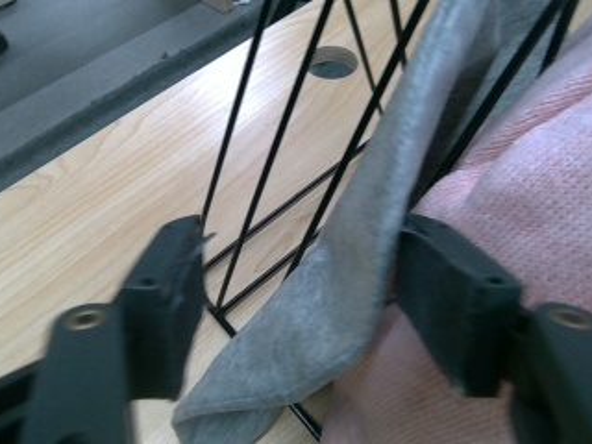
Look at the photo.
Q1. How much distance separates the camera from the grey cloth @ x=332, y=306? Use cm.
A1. 11.0

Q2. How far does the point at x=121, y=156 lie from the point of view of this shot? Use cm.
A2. 30.6

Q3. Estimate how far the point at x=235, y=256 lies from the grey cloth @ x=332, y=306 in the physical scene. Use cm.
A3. 11.6

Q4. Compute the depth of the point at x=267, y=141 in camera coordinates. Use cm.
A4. 31.5

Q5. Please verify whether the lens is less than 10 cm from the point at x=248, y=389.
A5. no

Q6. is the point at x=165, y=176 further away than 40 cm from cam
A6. no

